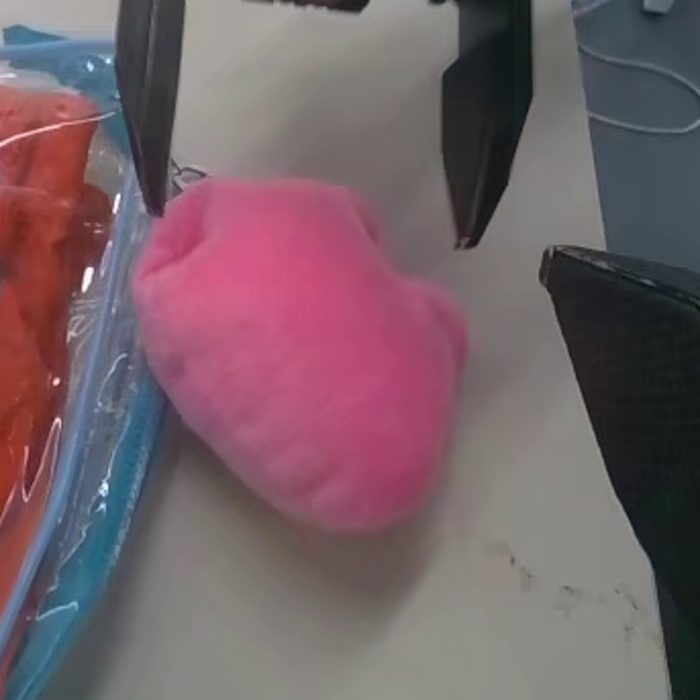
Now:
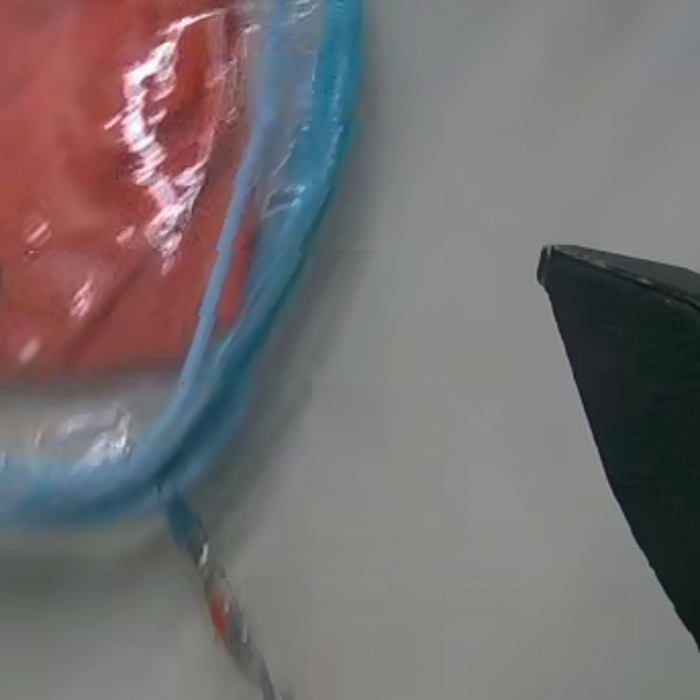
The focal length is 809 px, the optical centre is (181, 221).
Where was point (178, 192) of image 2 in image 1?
out of view
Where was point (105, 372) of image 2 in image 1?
out of view
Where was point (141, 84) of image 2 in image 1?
out of view
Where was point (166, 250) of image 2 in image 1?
out of view
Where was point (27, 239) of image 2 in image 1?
out of view
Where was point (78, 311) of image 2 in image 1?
out of view
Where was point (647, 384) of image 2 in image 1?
on the gripper
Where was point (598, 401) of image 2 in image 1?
on the gripper
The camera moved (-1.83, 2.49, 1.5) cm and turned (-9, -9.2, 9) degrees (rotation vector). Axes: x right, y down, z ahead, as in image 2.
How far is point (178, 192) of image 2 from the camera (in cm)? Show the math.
In image 1: out of view, so can't triangulate
Depth by eye: about 20.7 cm
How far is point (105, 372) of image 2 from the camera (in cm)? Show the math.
In image 1: out of view, so can't triangulate
Depth by eye: about 19.4 cm
